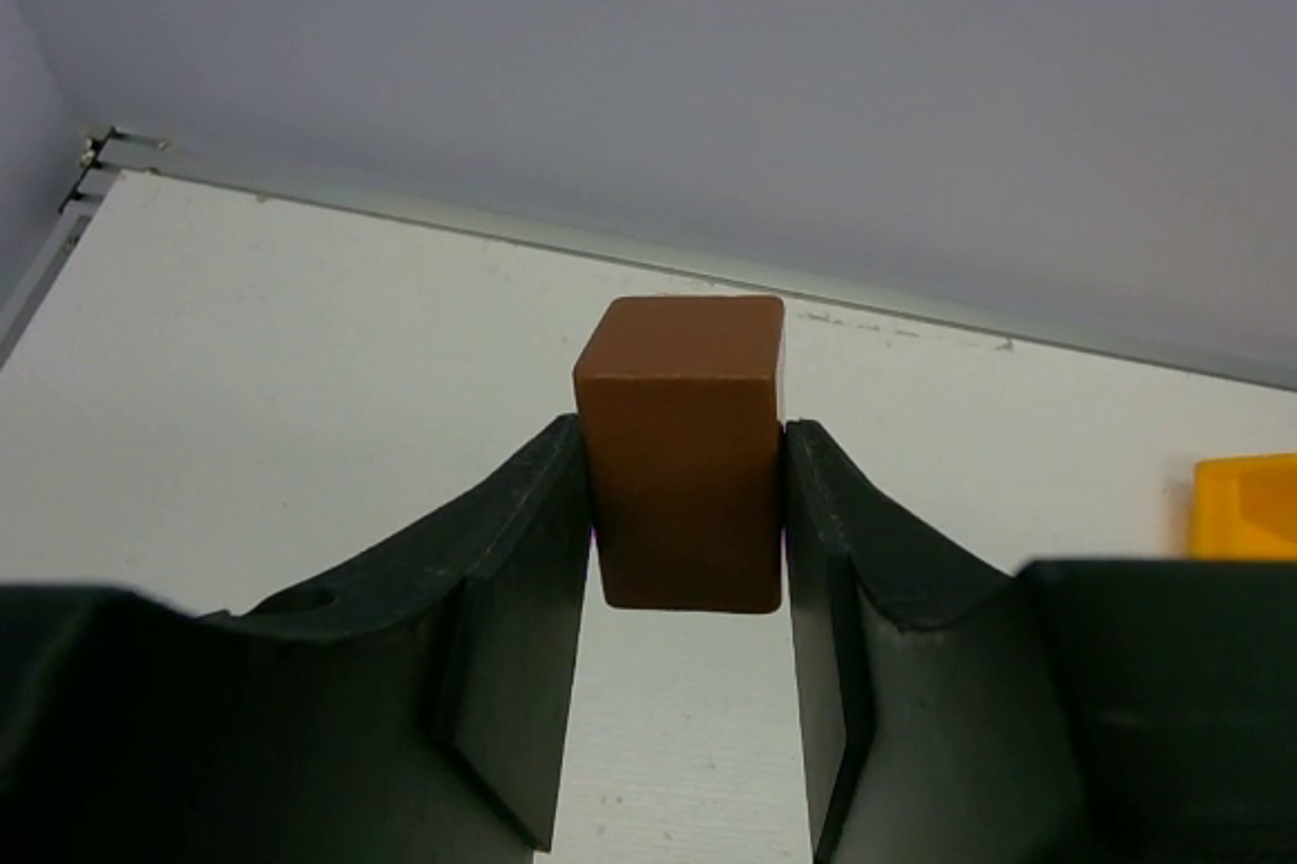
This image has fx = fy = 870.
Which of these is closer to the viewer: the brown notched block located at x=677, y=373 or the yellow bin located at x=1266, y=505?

The brown notched block is nearer the lens.

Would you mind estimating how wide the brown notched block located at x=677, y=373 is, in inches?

Probably around 1.2 in.

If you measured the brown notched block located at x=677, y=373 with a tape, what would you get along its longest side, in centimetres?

I'd say 5.2 cm.

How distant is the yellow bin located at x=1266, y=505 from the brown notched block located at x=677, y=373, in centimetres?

Just about 66.8 cm.

